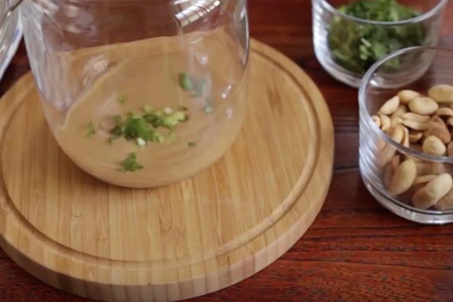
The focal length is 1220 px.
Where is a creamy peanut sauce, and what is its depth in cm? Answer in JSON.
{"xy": [158, 92], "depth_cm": 59.4}
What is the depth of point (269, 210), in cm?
57.2
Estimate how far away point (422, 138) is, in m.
0.58
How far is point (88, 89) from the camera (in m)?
0.59
